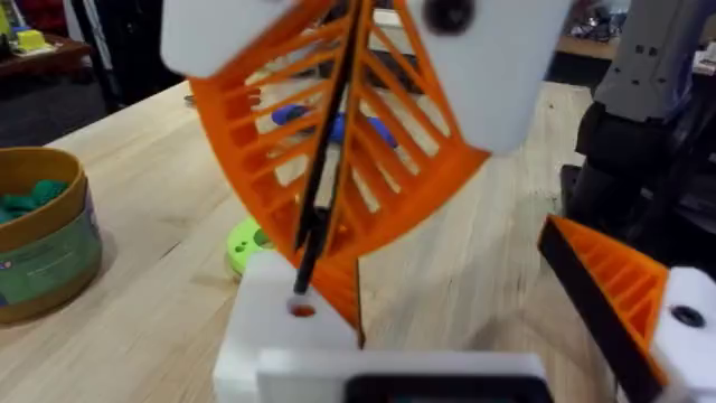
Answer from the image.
**The surface at (x=198, y=266) is how far from the camera?
(a) 168.0 centimetres
(b) 81.4 centimetres
(c) 39.4 centimetres**
(c)

**Work out how far the surface at (x=618, y=136) is from the camera's viewpoint.
(a) 55.6 centimetres
(b) 38.7 centimetres
(c) 26.9 centimetres
(d) 80.0 centimetres**
(b)

**Is the surface at (x=26, y=54) or is the surface at (x=293, y=266) the farther one from the camera?
(a) the surface at (x=26, y=54)
(b) the surface at (x=293, y=266)**
(a)

**From the camera's point of view, is the surface at (x=686, y=54) more than 70 centimetres away?
(a) No
(b) Yes**
(a)

**What's the camera depth reading for the surface at (x=593, y=125)?
(a) 26.3 centimetres
(b) 39.9 centimetres**
(b)

**Camera-to-surface at (x=646, y=278) range?
(a) 10.4 centimetres
(b) 16.4 centimetres**
(b)

